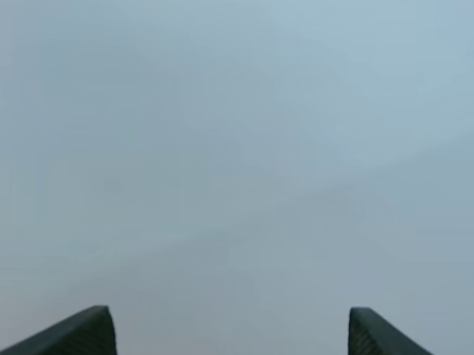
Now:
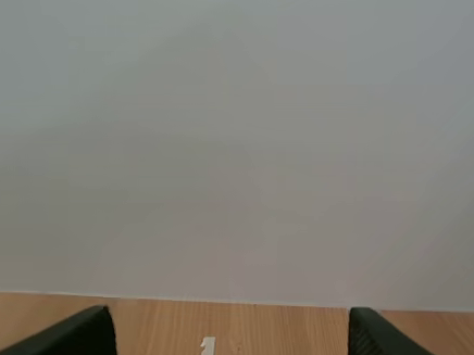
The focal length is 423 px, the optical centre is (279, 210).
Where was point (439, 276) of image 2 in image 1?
out of view
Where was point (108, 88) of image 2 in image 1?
[165, 259]
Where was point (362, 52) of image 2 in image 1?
[458, 274]
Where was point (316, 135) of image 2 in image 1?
hidden
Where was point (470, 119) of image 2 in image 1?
out of view
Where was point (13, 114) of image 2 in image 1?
[65, 264]
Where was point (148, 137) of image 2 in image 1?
[200, 308]
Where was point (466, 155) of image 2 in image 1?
out of view
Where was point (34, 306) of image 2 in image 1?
out of view
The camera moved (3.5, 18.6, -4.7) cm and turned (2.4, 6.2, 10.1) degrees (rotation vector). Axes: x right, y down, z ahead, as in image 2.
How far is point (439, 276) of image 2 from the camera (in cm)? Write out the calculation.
Same point in image 1: out of view, so can't triangulate
Estimated depth: about 49.2 cm
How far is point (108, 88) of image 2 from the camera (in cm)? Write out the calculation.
Same point in image 1: (165, 259)
Lens distortion: small
With the camera's turn undone = (165, 259) rotated by (-2.4, -6.2, -10.1) degrees = (126, 303)
Parallax in y = 303 - 88 = 215 px
Pixels from centre = 303 - 210 = 93 px
Depth = (focal length * move down - pixels from centre * move ahead) / parallax = (423 * 18.6 - 93 * (-4.7)) / 215 = (7867.8 - (-437.1)) / 215 = 8304.9 / 215 = 38.6 cm
